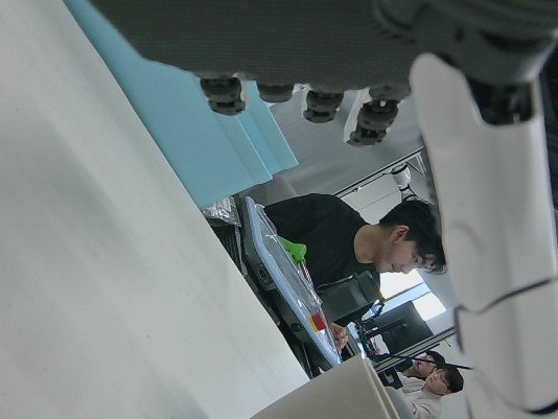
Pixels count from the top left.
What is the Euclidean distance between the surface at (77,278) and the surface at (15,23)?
19 centimeters.
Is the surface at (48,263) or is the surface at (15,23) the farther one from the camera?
The surface at (15,23).
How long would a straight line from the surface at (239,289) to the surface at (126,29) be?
46 centimeters.
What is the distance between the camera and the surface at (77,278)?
24 centimeters.
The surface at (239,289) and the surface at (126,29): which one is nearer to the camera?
The surface at (126,29).
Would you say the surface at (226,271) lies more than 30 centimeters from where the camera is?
Yes.
